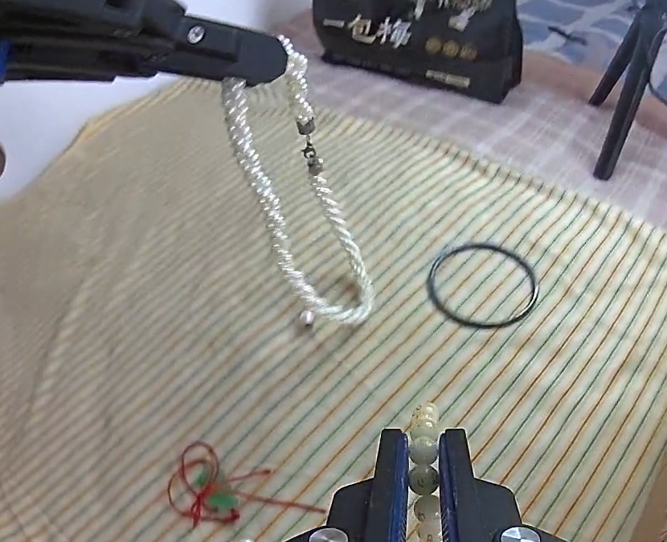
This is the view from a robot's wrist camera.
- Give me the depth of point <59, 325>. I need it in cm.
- About 33.1cm.
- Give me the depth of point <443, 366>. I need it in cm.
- About 26.6cm.
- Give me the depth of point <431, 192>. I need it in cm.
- About 36.7cm.
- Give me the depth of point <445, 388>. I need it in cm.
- About 25.7cm.
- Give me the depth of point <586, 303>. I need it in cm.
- About 28.1cm.
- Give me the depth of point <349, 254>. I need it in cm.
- About 33.1cm.
